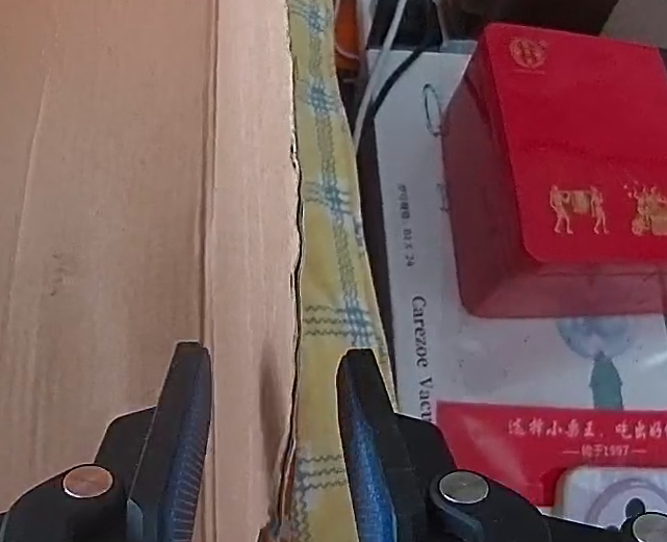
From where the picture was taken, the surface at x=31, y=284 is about 0.186 metres away.
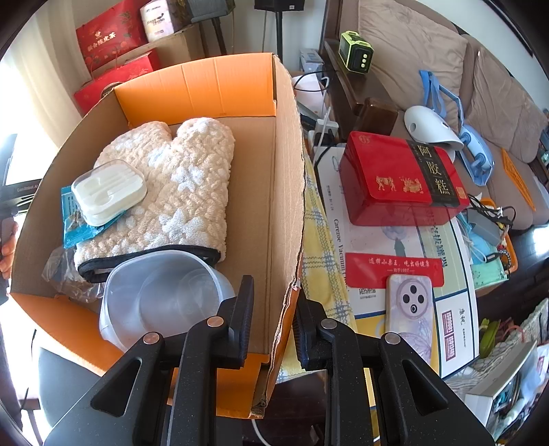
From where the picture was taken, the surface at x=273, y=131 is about 0.238 metres away.
